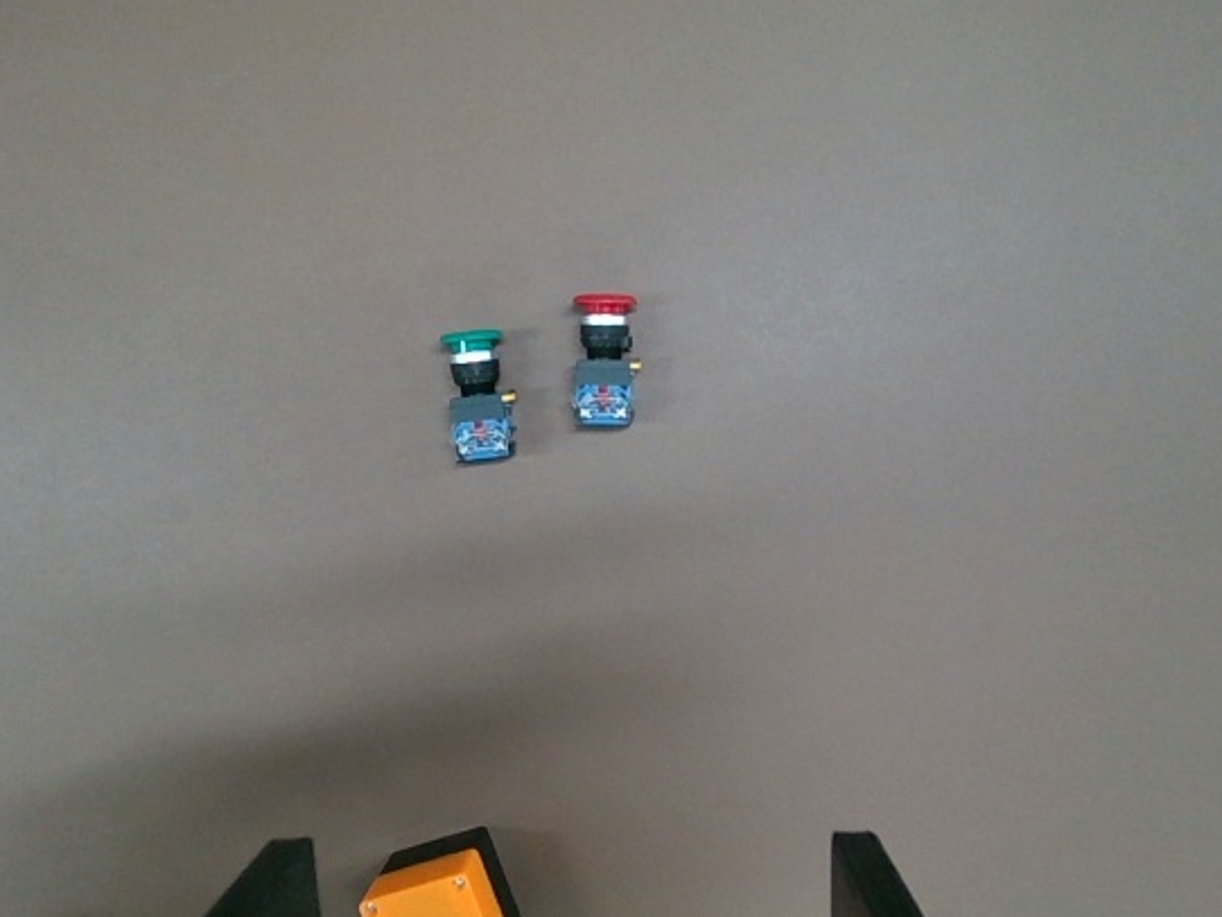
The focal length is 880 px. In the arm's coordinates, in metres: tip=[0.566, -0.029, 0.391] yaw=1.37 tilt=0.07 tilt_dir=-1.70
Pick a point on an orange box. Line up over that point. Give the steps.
Orange box: at (439, 911)
Where the gripper would land: (656, 549)
Error right in the picture ≈ -0.133 m
Error up in the picture ≈ -0.214 m
Picture right, in the arm's axes = (cos(yaw), sin(yaw)) = (cos(1.37), sin(1.37)) = (0.199, 0.980)
Picture up, in the arm's axes = (-sin(yaw), cos(yaw)) = (-0.980, 0.199)
Move = error right · picture right + error up · picture up = -0.133 · (0.199, 0.980) + (-0.214) · (-0.980, 0.199) = (0.183, -0.173) m
Goal = tip + move = (0.566, -0.029) + (0.183, -0.173) = (0.749, -0.202) m
Distance to move = √(0.183² + (-0.173)²) = 0.252 m
Lined up already (within 0.02 m)? 0.252 ≥ 0.02, so no
